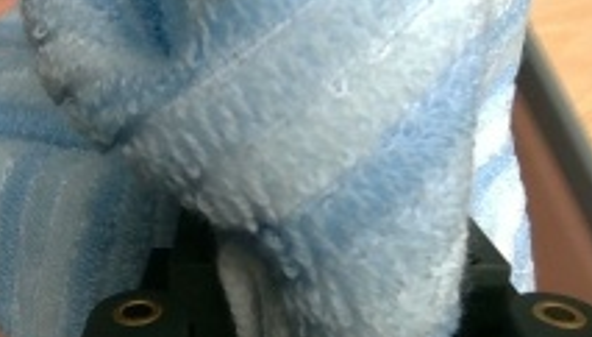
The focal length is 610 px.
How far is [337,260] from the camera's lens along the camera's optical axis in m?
0.068

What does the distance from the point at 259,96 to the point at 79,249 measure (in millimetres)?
54

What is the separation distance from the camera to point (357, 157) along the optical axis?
6.7 cm

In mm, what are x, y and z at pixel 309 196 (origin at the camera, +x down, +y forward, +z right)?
(3, 67, 1)

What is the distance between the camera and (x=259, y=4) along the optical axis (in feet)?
0.216

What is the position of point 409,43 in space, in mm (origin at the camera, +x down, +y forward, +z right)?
(-14, 67, 12)

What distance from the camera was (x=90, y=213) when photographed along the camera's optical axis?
10.2 centimetres

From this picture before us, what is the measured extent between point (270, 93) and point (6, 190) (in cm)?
6.4

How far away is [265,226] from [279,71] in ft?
0.057

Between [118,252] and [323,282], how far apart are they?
46 millimetres

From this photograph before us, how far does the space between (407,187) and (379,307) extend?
1.4 centimetres

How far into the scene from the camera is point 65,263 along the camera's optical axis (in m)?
0.103

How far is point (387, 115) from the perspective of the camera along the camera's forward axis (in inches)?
2.64

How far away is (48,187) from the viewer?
0.344 ft

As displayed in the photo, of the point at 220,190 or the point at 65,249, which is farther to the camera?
the point at 65,249

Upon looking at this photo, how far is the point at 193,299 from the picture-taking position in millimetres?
76

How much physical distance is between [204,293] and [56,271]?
0.040 metres

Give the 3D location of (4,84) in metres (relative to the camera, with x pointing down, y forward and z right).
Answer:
(-0.017, 0.121, -0.060)

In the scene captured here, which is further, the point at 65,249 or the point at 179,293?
the point at 65,249

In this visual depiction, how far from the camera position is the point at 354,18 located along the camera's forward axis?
6.6 centimetres
